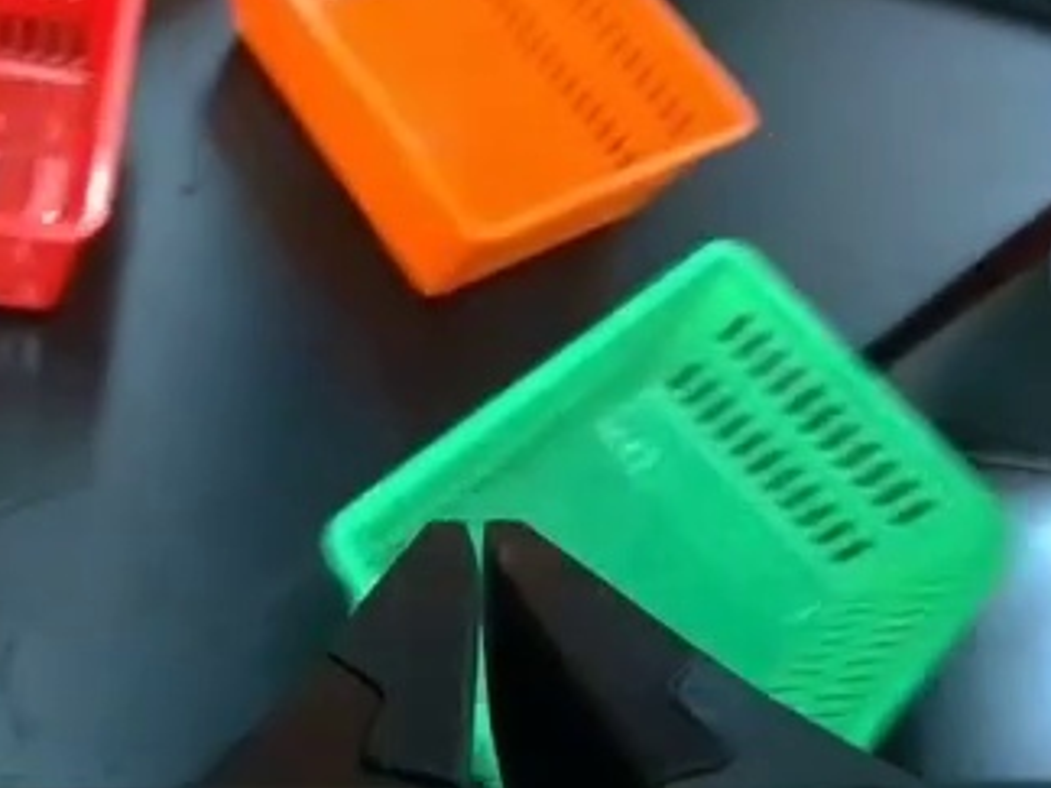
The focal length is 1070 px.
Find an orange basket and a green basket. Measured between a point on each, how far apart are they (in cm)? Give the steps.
Orange basket: at (510, 95), depth ≈ 35.7 cm
Green basket: at (699, 449), depth ≈ 31.4 cm
Gap in the image plane ≈ 12.7 cm
Depth gap = 35.7 - 31.4 = 4.3 cm
Distance = √(gap in the image plane² + depth gap²) = √(12.7² + 4.3²) = 13.4 cm
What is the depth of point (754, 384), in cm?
29.8
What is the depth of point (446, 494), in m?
0.258
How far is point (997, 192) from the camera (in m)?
0.399
